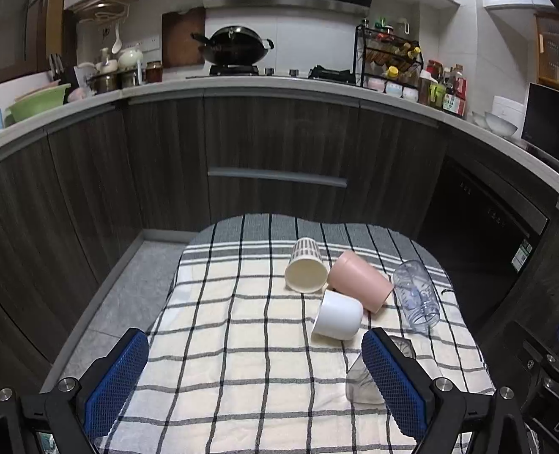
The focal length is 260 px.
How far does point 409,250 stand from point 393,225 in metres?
0.612

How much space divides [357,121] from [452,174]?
436mm

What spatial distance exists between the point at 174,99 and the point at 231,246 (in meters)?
0.729

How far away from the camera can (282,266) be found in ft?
1.659

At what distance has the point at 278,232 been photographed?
0.604 meters

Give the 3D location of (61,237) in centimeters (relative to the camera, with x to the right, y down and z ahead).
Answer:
(-71.6, 1.2, 63.9)

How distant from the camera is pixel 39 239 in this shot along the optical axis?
535 millimetres

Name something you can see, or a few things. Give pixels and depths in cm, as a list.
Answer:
- low table (190, 249): 53.0 cm

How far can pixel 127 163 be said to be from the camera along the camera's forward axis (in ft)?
3.356

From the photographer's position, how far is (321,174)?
106.4cm

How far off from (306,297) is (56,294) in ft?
2.648

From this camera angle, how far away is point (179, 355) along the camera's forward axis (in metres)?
0.317

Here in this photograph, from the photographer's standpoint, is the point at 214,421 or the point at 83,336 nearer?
the point at 214,421

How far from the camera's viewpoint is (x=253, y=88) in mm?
880

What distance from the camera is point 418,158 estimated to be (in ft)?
3.205

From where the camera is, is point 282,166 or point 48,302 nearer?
point 48,302

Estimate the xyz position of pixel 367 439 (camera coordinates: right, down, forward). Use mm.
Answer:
(121, 260, 232)

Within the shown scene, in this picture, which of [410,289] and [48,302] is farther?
[48,302]
